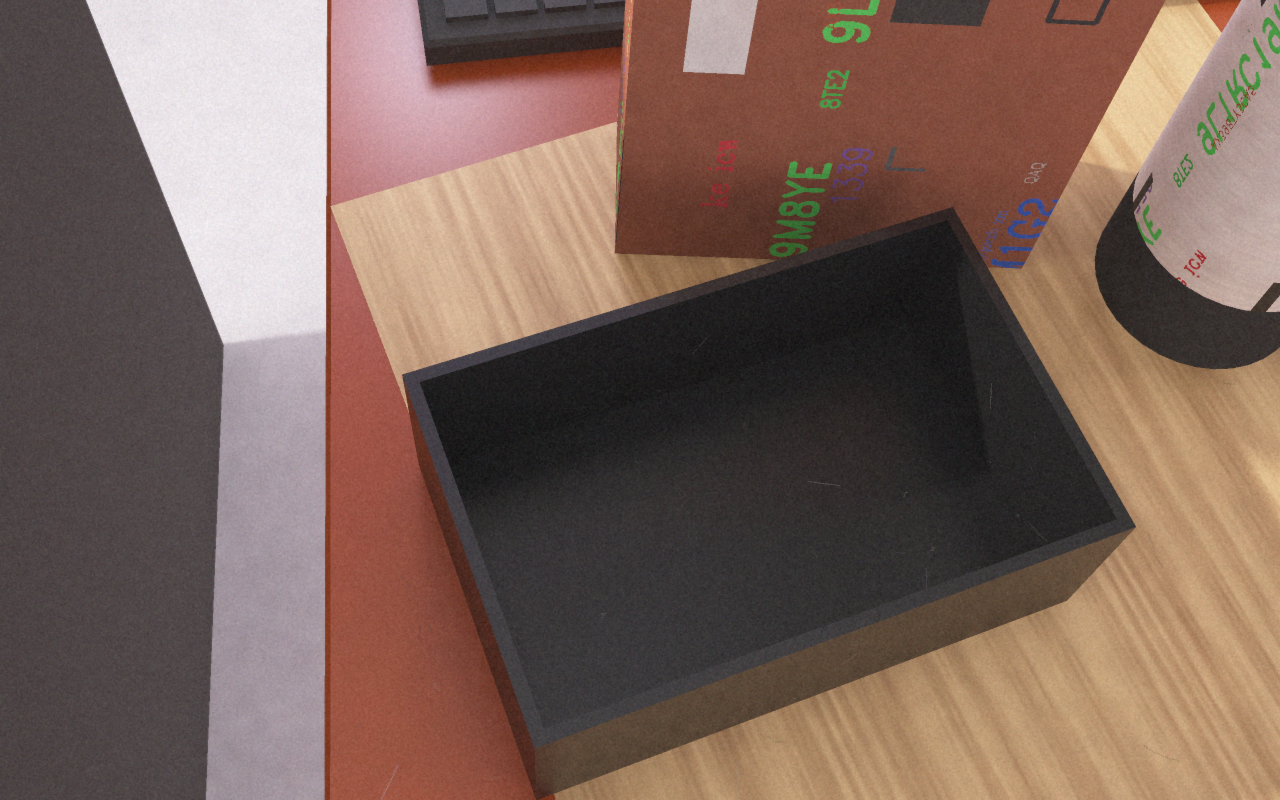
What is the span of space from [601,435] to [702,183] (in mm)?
91

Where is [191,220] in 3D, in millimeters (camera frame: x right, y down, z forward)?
(-483, -193, 1574)

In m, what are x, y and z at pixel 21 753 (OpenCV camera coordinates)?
(-0.350, 0.200, 0.828)

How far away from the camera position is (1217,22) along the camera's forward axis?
599 millimetres

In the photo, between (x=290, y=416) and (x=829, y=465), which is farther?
(x=290, y=416)

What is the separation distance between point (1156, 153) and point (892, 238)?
10.0 centimetres

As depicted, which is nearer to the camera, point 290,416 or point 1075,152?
point 1075,152

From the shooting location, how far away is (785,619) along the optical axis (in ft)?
1.530

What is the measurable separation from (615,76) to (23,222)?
48.4 centimetres

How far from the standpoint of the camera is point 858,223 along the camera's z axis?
1.675 ft

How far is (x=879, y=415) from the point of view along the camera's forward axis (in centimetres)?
50.2

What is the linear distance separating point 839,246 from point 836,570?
10.5 cm

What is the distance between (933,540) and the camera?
48.2cm

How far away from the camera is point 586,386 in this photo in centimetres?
47.4

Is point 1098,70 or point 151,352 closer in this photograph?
point 1098,70

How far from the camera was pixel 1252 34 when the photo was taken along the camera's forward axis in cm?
41.8

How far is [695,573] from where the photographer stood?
472 mm
